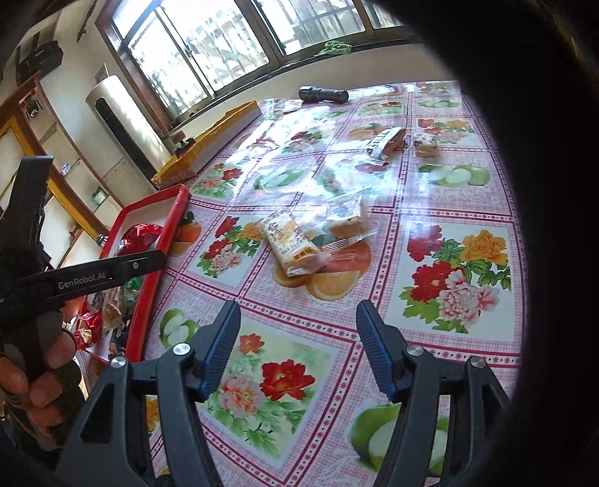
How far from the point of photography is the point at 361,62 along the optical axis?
0.849 metres

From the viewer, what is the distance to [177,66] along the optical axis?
1271 millimetres

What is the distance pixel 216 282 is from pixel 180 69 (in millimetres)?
2028

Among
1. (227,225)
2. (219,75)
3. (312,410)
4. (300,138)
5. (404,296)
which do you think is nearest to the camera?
(312,410)

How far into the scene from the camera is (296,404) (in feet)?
0.427

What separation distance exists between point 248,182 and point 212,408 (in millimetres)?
319

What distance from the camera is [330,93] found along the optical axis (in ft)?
1.578

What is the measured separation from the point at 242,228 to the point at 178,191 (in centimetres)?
16.2

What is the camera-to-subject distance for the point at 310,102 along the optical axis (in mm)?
540

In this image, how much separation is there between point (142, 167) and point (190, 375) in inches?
84.97

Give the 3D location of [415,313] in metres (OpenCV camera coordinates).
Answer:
(0.080, 0.045, 0.138)

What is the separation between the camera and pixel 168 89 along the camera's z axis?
4.849ft

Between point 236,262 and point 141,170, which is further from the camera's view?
point 141,170

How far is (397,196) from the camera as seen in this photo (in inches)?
8.32

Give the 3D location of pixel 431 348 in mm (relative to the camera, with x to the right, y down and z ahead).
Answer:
(85, 64, 117)

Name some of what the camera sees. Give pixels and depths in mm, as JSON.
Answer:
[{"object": "tray", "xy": [165, 240], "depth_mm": 279}]

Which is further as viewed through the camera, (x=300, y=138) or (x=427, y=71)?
(x=427, y=71)

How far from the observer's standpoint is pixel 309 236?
229 millimetres
